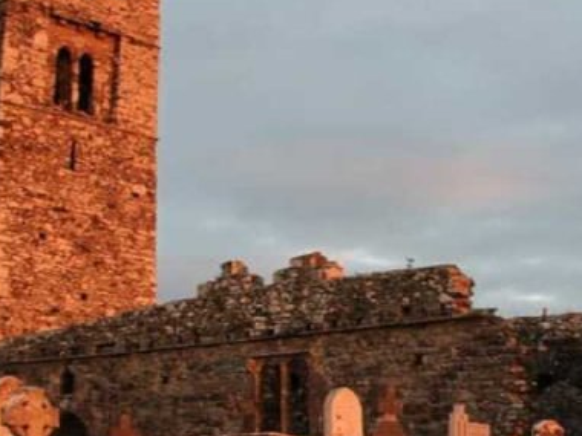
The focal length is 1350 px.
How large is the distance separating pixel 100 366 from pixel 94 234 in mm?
7725

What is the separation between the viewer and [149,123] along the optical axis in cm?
3998

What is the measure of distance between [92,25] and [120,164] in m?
3.93

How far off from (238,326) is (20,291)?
9351 millimetres

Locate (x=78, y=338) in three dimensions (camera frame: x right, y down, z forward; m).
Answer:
(-4.76, 2.77, 31.39)

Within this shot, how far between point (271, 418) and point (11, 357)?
849 centimetres

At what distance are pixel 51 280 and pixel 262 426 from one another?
1113 centimetres

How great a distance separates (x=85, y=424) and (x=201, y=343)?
3846mm

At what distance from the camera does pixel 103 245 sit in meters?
37.9

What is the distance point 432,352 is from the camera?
81.5 ft

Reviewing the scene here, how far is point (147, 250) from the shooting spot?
39177mm

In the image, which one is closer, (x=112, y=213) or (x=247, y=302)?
(x=247, y=302)

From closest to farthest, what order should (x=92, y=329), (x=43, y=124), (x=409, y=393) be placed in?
(x=409, y=393) < (x=92, y=329) < (x=43, y=124)

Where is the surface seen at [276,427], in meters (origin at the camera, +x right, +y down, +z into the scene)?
(-0.28, 4.18, 26.97)

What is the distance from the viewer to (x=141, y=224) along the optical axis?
39148 mm

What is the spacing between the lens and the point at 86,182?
37929 mm

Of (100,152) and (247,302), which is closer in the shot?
(247,302)

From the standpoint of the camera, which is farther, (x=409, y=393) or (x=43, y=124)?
(x=43, y=124)

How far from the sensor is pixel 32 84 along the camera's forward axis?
37072mm

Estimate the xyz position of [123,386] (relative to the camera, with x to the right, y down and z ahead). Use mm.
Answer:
(-3612, 3682, 29918)

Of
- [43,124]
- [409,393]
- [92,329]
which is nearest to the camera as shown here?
[409,393]

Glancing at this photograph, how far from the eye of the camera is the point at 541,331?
24.6 m

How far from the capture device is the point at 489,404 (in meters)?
23.8
